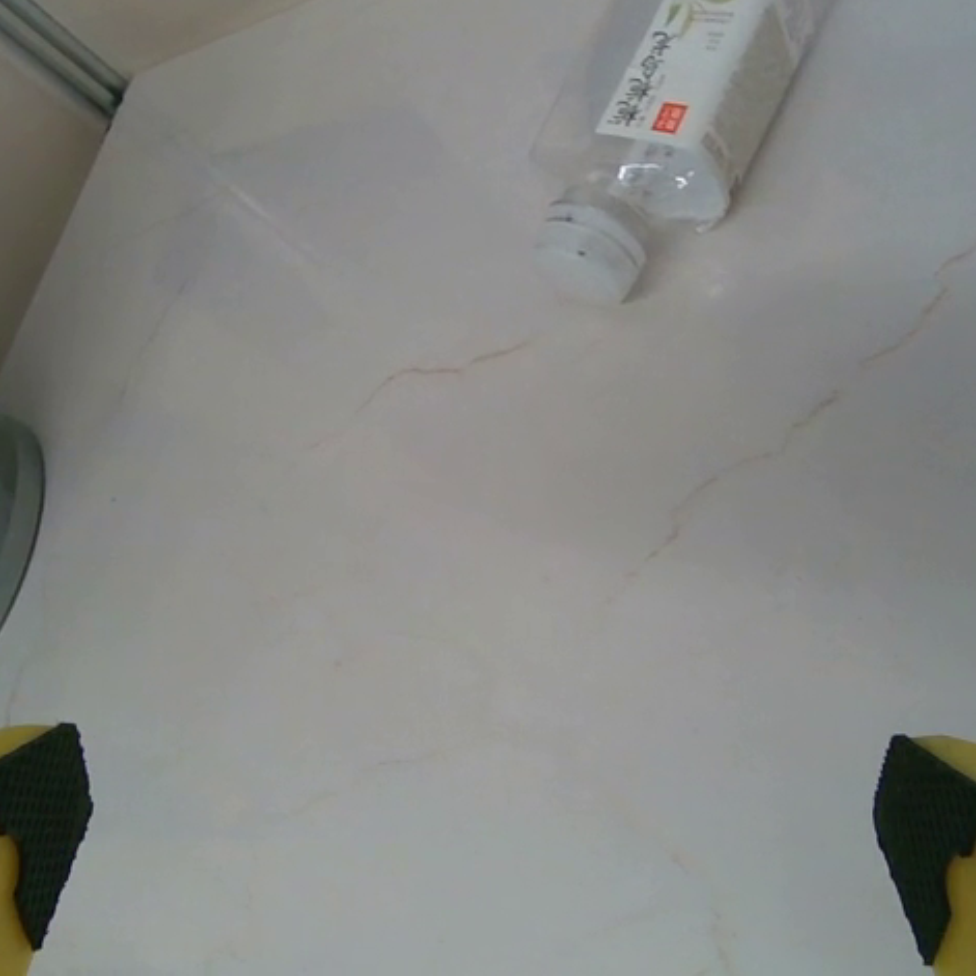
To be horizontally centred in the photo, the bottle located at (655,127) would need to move left.
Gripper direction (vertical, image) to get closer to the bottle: up.
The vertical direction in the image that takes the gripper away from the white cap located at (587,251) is down.
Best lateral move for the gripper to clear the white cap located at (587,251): left.
